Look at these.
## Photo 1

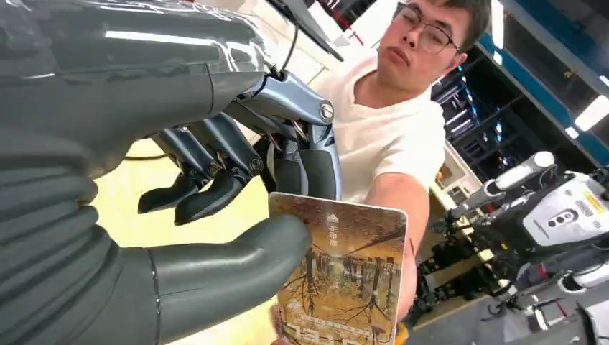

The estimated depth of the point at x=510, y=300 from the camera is 1.84 metres.
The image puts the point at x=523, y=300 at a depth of 1.77 metres.
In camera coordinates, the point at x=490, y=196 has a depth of 1.86 metres.
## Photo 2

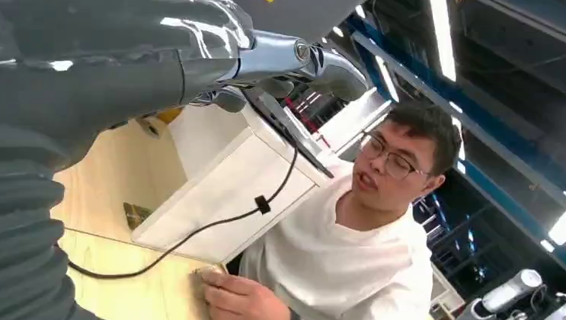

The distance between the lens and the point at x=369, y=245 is 0.71 metres.
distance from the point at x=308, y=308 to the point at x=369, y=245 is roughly 0.20 metres
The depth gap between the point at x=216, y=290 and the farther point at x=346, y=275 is 0.24 metres.
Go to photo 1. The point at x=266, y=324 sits 0.40 metres from the camera.
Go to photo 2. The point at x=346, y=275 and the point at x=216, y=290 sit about 0.34 metres from each other.
